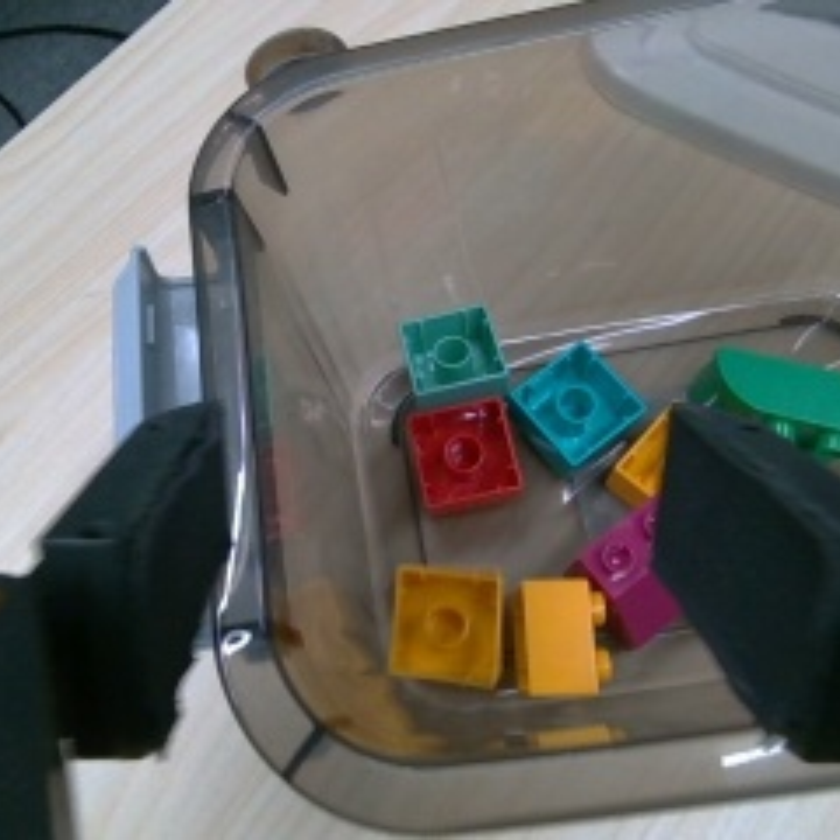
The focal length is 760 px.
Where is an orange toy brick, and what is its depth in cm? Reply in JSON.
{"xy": [565, 666], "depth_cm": 20.9}
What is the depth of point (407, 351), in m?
0.27
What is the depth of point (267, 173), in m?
0.18
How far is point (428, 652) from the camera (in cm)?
22.3
